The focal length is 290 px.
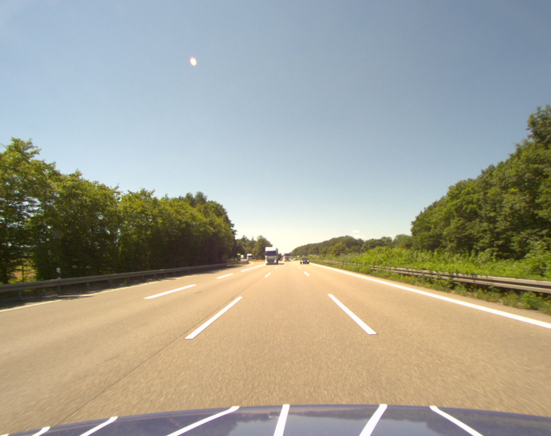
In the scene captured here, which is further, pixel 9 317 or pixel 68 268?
pixel 68 268

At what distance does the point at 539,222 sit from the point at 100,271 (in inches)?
1945

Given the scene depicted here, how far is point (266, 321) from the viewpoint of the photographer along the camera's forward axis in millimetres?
7211

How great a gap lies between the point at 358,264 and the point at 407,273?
11742mm

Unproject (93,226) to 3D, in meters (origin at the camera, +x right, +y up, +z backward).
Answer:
(-11.96, -0.72, -19.52)

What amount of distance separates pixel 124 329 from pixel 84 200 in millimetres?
14322

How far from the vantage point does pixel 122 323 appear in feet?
25.0

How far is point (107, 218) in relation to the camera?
22631 millimetres

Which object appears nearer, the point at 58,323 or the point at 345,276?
the point at 58,323

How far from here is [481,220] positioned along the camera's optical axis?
176 ft

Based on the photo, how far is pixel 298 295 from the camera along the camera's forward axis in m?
11.7

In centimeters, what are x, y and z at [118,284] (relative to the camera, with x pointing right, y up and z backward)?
(-1125, -484, -2054)

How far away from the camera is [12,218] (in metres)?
14.0

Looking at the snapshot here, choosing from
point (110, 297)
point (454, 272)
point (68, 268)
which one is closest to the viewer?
point (454, 272)

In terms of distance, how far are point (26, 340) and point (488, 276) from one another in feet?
44.1

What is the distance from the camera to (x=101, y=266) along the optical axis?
2132 centimetres

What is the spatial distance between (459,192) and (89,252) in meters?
59.3

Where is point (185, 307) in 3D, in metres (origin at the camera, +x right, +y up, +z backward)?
(-3.11, -3.14, -9.72)

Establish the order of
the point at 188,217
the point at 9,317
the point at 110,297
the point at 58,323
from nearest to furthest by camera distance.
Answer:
the point at 58,323
the point at 9,317
the point at 110,297
the point at 188,217

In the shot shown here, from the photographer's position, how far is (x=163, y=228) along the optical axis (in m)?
29.0

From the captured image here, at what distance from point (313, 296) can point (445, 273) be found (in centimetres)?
587

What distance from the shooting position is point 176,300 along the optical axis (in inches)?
458

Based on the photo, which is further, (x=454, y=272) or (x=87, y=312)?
(x=454, y=272)
